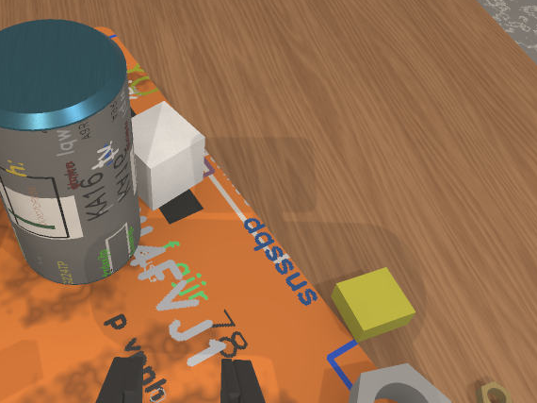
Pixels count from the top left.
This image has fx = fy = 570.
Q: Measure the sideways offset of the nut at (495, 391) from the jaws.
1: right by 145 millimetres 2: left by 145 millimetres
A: 1: right by 145 millimetres
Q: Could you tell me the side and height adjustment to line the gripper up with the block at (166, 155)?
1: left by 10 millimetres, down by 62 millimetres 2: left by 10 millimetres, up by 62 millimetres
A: 2: left by 10 millimetres, up by 62 millimetres
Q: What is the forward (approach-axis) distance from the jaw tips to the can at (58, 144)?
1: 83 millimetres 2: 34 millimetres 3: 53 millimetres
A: 1: 83 millimetres
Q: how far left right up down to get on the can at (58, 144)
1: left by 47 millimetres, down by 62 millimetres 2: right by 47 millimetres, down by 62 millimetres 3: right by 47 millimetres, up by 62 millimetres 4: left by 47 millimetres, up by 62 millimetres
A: 4: left by 47 millimetres, up by 62 millimetres
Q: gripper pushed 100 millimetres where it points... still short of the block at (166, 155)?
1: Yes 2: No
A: 1: Yes
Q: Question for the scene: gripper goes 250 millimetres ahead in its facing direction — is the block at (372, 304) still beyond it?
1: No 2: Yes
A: 1: No
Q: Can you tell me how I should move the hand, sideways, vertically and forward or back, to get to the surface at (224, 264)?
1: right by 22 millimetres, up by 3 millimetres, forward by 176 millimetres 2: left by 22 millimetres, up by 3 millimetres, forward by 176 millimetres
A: 1: right by 22 millimetres, up by 3 millimetres, forward by 176 millimetres
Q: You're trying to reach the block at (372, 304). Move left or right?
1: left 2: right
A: 2: right
